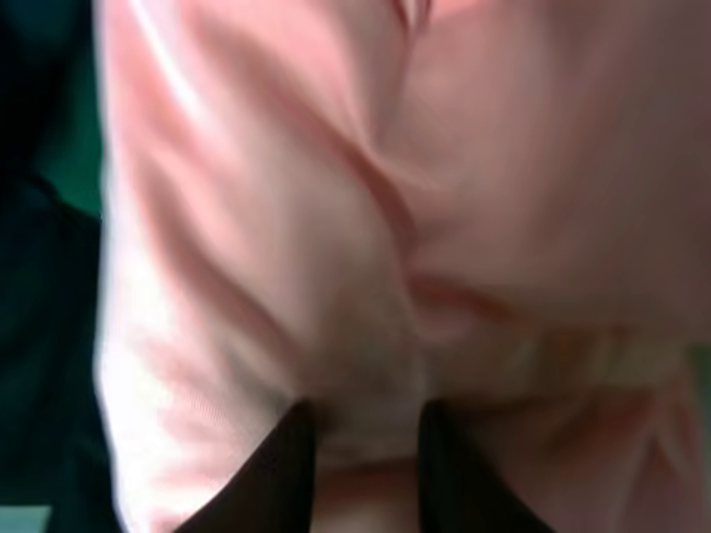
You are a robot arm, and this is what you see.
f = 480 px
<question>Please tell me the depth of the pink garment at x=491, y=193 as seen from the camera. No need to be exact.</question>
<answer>About 9 cm.</answer>
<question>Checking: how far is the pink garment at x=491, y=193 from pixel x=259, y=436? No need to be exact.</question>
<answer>About 7 cm.</answer>
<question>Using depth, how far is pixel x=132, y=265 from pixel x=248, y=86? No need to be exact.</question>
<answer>About 4 cm.</answer>
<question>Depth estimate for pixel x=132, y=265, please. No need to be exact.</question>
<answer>About 10 cm.</answer>
